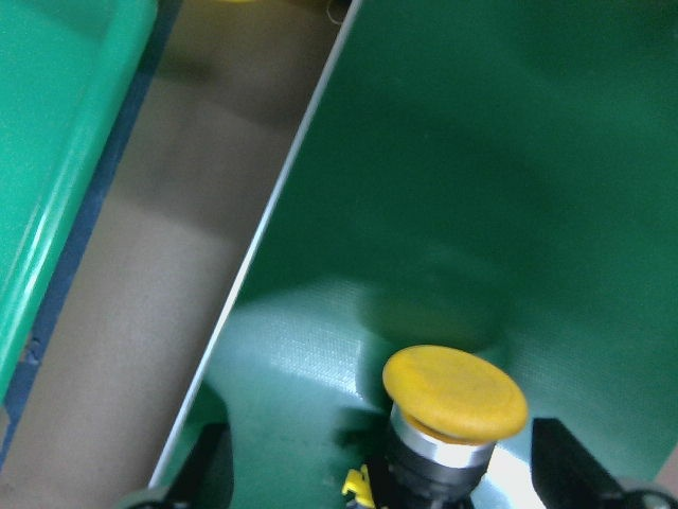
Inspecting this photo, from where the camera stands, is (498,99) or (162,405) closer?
(498,99)

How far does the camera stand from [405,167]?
0.133 meters

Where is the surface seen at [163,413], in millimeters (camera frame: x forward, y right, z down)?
(218, -78, 70)

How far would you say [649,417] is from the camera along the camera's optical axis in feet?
0.521

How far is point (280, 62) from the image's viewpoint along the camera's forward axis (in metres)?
0.188

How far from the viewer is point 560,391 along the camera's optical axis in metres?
0.154

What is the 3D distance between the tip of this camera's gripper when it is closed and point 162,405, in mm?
107

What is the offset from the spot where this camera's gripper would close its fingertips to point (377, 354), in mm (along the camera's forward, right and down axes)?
(-14, -1, -28)

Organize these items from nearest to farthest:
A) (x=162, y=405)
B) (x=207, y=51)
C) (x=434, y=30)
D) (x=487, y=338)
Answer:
(x=434, y=30), (x=487, y=338), (x=207, y=51), (x=162, y=405)

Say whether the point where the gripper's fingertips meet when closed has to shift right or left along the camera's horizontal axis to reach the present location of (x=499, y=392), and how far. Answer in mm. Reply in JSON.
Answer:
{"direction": "right", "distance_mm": 32}

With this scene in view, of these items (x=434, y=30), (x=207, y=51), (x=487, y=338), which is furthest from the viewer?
(x=207, y=51)

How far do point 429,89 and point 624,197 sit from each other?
0.065 m

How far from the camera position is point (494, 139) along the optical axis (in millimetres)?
134

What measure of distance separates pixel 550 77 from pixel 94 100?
140 mm

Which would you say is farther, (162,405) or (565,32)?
(162,405)

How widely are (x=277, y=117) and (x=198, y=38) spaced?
40 mm

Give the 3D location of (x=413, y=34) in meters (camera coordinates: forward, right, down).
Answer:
(0.125, 0.018, -0.056)

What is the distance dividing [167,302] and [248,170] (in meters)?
0.065

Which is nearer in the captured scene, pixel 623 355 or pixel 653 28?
pixel 653 28

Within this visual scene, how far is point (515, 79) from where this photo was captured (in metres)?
0.130

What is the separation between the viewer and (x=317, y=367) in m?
0.145

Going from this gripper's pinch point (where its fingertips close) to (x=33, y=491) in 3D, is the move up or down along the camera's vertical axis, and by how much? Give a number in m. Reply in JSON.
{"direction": "down", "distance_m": 0.049}

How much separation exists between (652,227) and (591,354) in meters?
0.042

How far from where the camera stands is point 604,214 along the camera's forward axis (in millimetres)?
141

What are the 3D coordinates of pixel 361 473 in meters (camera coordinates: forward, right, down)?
(0.153, 0.006, 0.068)

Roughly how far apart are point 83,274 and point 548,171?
0.176 m

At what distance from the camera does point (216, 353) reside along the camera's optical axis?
14.1 cm
